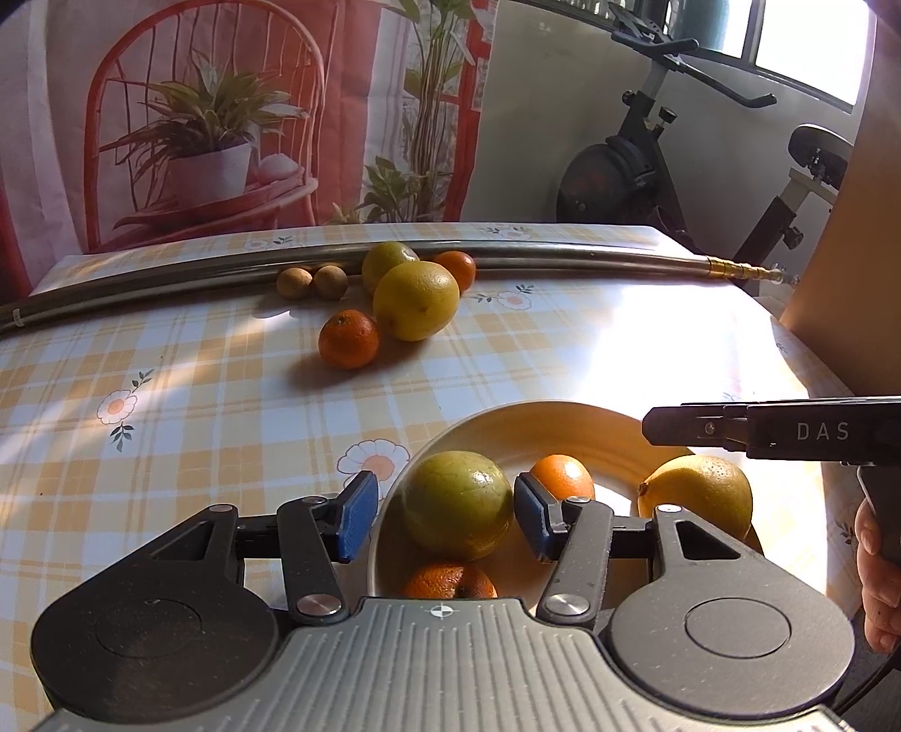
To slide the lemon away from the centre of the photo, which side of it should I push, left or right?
Left.
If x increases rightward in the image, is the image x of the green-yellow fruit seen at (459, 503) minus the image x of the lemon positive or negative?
Negative.
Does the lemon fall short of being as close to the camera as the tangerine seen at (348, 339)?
No.
